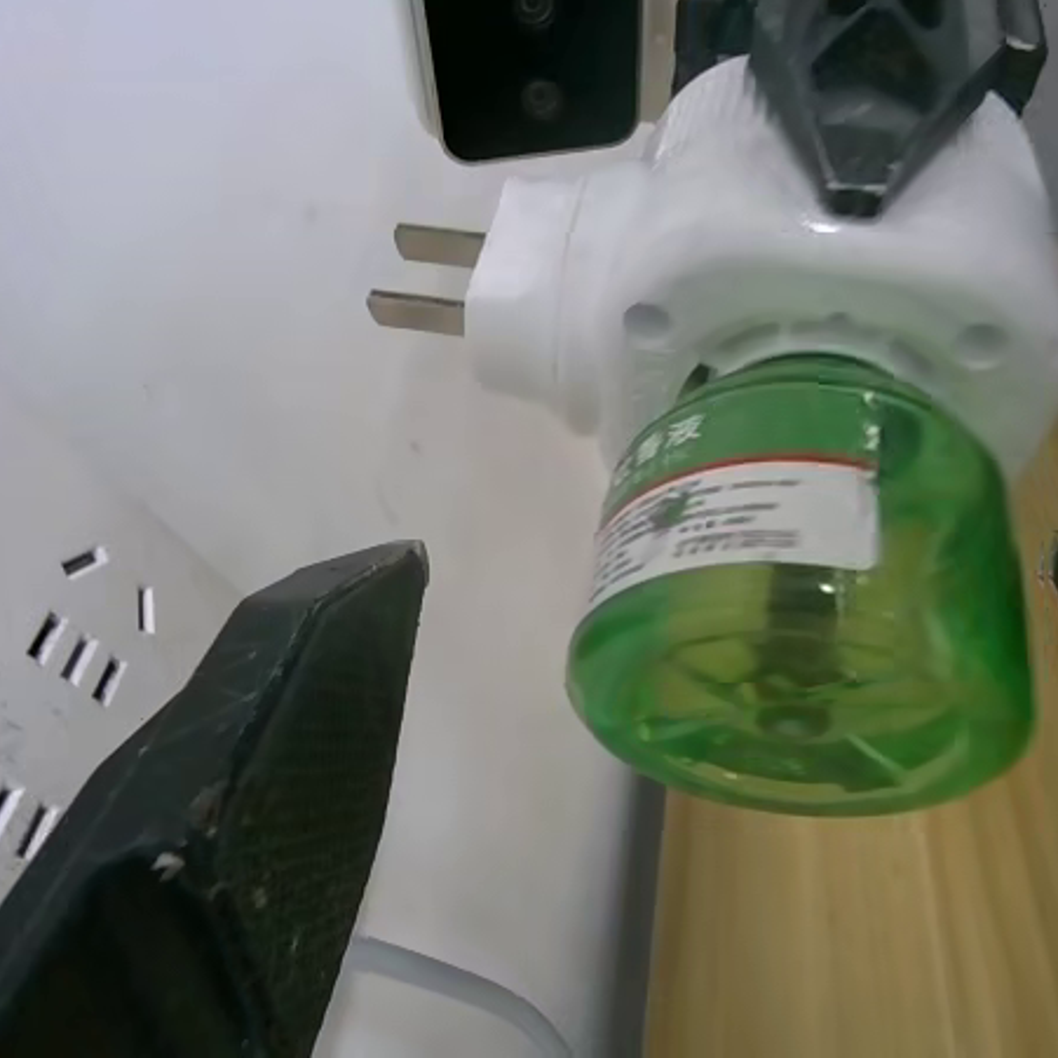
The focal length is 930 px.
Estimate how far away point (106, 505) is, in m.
0.159
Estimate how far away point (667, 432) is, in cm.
9.0
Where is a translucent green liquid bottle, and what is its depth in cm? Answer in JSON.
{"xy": [826, 676], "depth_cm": 8.6}
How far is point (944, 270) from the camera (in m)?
0.095
